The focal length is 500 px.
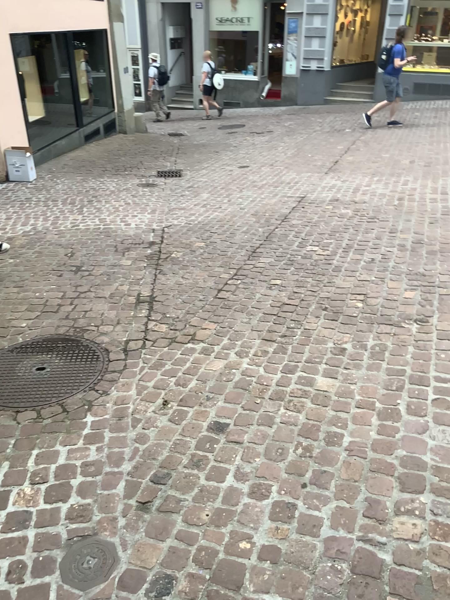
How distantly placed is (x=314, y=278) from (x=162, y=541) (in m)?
2.33

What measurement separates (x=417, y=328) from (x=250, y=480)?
147 centimetres

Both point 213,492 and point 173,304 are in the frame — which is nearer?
point 213,492

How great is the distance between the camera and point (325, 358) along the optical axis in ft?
8.83

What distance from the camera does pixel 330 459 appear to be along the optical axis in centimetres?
203

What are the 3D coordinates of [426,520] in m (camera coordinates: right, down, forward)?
(0.70, 0.78, 1.72)

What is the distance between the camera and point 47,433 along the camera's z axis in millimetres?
2305

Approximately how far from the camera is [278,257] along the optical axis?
415 cm

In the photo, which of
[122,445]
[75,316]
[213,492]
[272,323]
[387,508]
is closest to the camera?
[387,508]

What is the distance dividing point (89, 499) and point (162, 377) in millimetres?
848

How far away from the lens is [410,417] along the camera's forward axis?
2.19 meters

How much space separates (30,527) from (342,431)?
4.27ft

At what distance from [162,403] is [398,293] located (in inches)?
70.3

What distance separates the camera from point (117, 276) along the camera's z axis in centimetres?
400

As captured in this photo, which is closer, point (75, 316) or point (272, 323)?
point (272, 323)

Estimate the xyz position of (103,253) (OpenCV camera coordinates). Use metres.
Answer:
(-1.09, -0.36, 4.48)

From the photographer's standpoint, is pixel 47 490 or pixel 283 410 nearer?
pixel 47 490

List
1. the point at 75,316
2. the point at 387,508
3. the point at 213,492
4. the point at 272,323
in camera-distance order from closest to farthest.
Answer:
1. the point at 387,508
2. the point at 213,492
3. the point at 272,323
4. the point at 75,316

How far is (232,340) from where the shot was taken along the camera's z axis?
2.99m

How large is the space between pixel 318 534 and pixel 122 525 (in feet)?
2.35

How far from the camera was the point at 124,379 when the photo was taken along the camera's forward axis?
8.87ft

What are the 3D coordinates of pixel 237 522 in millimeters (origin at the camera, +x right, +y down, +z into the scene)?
(46, 829, 1802)

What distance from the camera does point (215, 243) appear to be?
462 centimetres
